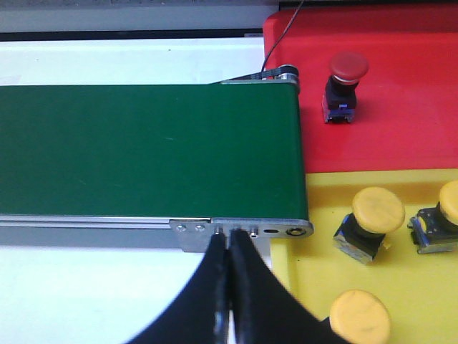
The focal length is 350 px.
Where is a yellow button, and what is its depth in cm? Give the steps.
Location: (449, 191)
Edges: (448, 183), (448, 220)
Span in pixels = 220 - 183 = 37 px
Real span ≈ 2.8 cm
Depth = focal length * real span / span in pixels = 350 * 2.8 / 37 = 26.5 cm
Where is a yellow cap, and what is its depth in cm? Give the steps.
Location: (358, 315)
Edges: (329, 316), (389, 316)
Span in pixels = 389 - 329 = 60 px
Real span ≈ 3.6 cm
Depth = focal length * real span / span in pixels = 350 * 3.6 / 60 = 21.0 cm
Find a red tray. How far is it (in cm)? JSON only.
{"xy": [404, 127], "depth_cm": 39.5}
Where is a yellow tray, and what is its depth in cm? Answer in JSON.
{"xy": [416, 284], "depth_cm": 30.4}
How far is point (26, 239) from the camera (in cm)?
35.6
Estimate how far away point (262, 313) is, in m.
0.069
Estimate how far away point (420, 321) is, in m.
0.288
